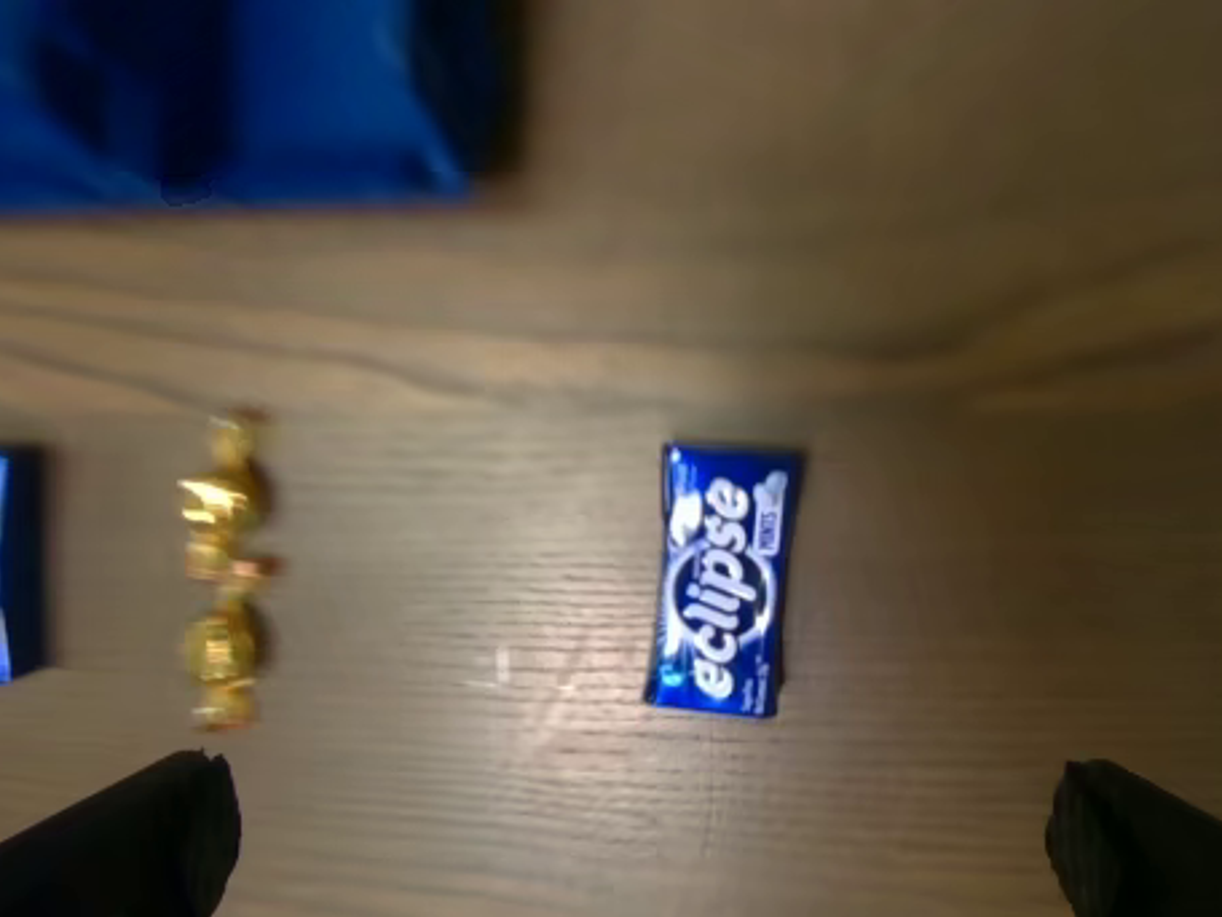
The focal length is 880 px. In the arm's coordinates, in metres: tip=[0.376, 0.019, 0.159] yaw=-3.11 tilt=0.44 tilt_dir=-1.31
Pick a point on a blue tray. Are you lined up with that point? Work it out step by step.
Blue tray: pixel (363, 135)
Going straight down, the gripper lands at: (714, 565)
Offset right in the image ≈ -0.113 m
Offset up in the image ≈ 0.127 m
Image right, in the arm's axes = (cos(yaw), sin(yaw)) = (cos(-3.11), sin(-3.11)) = (-1.000, -0.032)
Image up, in the arm's axes = (-sin(yaw), cos(yaw)) = (0.032, -1.000)
Move = offset right · image right + offset up · image up = -0.113 · (-1.000, -0.032) + 0.127 · (0.032, -1.000) = (0.117, -0.123) m
Target = tip + move = (0.376, 0.019) + (0.117, -0.123) = (0.493, -0.104) m
Length of the move = √(0.117² + (-0.123)²) = 0.170 m
Lined up (within 0.02 m)? 0.170 ≥ 0.02, so no
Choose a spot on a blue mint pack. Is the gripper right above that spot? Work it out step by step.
Blue mint pack: pixel (730, 486)
Going straight down, the gripper lands at: (714, 565)
Offset right in the image ≈ 0.004 m
Offset up in the image ≈ 0.023 m
Image right, in the arm's axes = (cos(yaw), sin(yaw)) = (cos(-3.11), sin(-3.11)) = (-1.000, -0.032)
Image up, in the arm's axes = (-sin(yaw), cos(yaw)) = (0.032, -1.000)
Move = offset right · image right + offset up · image up = 0.004 · (-1.000, -0.032) + 0.023 · (0.032, -1.000) = (-0.003, -0.023) m
Target = tip + move = (0.376, 0.019) + (-0.003, -0.023) = (0.373, -0.004) m
Length of the move = √((-0.003)² + (-0.023)²) = 0.023 m
Lined up (within 0.02 m)? 0.023 ≥ 0.02, so no
